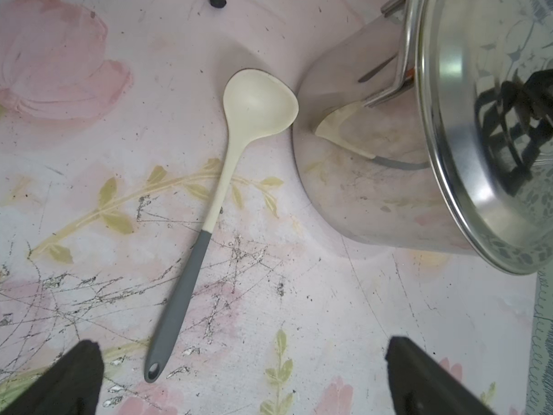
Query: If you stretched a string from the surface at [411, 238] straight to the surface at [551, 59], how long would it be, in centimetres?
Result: roughly 19.2 centimetres
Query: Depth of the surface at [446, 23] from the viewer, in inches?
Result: roughly 8.9 inches
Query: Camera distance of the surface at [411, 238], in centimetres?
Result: roughly 30.8 centimetres
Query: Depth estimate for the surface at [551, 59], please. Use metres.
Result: roughly 0.291 metres
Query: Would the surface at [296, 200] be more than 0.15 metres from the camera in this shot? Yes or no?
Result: yes
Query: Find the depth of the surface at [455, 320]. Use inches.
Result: roughly 20.6 inches
